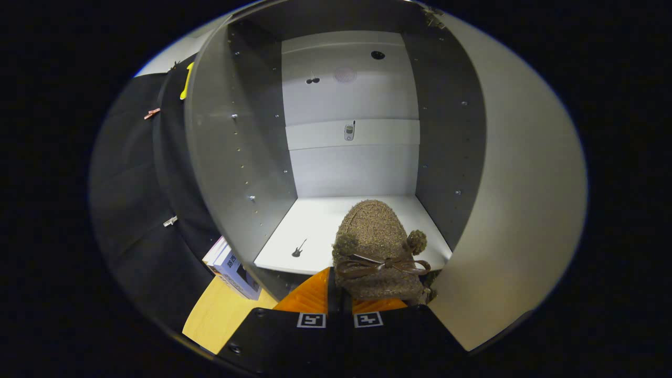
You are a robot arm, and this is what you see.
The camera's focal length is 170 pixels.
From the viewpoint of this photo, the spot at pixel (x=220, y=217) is 19.8 cm away.
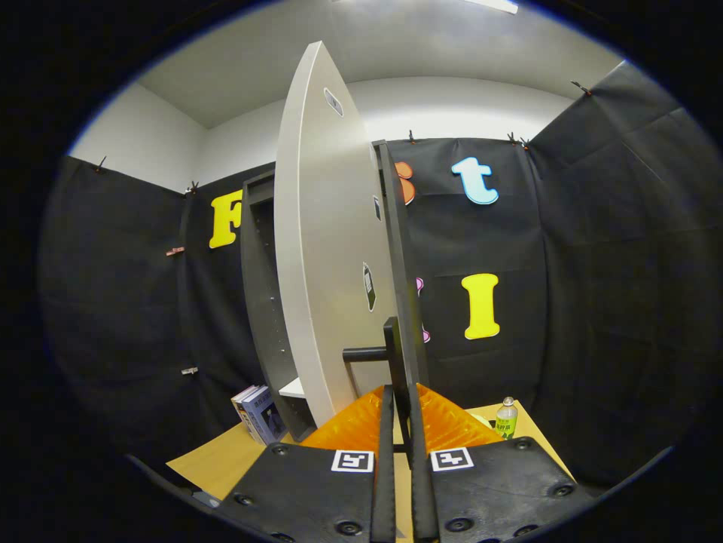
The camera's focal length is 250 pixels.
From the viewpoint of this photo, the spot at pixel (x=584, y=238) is 60.1 cm away.
